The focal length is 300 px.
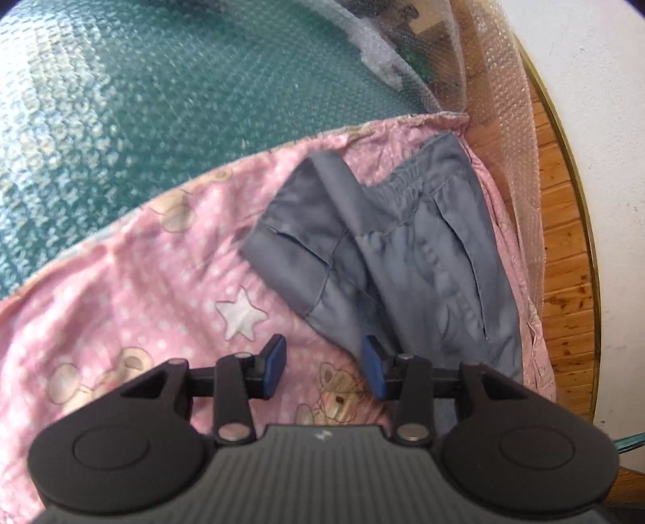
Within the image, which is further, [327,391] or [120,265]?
[327,391]

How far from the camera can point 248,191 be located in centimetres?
15.8

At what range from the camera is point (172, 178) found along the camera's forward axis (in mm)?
136

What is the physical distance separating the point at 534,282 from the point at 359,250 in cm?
60.6

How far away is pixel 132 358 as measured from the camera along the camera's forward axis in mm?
98

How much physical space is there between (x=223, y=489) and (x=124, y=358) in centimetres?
8.5

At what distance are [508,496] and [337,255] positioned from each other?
16.5 cm

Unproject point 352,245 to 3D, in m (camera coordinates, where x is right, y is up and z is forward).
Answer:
(0.015, 0.020, 0.200)

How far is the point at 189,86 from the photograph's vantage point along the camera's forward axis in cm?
14.9

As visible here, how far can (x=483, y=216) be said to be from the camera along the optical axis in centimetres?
31.0

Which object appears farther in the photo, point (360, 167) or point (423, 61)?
point (423, 61)

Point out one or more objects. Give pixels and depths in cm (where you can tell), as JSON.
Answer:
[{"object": "white wall", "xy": [605, 121]}, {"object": "wooden floor", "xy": [564, 262], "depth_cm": 54.4}, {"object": "pink patterned sheet", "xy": [133, 282], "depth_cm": 10.4}]

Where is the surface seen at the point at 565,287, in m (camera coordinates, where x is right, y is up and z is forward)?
(0.593, -0.033, 0.575)

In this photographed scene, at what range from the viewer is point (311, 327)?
17.1 centimetres

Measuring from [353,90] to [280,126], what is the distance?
14.7cm

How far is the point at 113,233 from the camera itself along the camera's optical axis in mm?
106

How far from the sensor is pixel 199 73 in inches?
6.11

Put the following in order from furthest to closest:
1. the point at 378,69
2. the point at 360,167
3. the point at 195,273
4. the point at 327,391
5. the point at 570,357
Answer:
the point at 570,357, the point at 378,69, the point at 360,167, the point at 327,391, the point at 195,273
